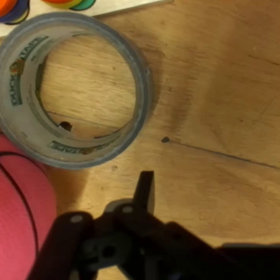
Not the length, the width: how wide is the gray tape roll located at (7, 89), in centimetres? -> About 9 cm
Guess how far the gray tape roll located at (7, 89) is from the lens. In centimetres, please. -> About 17 cm
